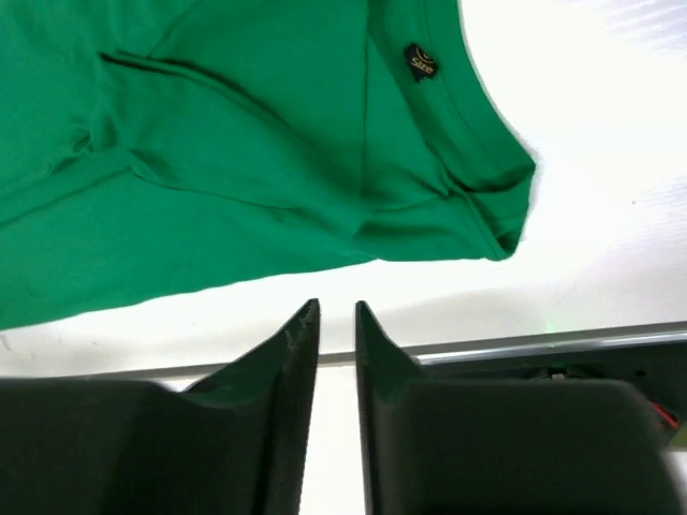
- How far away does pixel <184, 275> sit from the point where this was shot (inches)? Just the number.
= 13.3
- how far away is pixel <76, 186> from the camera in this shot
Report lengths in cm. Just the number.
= 30.7
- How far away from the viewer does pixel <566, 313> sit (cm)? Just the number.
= 28.0
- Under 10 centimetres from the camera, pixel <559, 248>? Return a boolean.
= false
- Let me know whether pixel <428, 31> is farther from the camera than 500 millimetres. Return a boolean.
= false
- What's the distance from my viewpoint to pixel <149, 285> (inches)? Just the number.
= 13.9
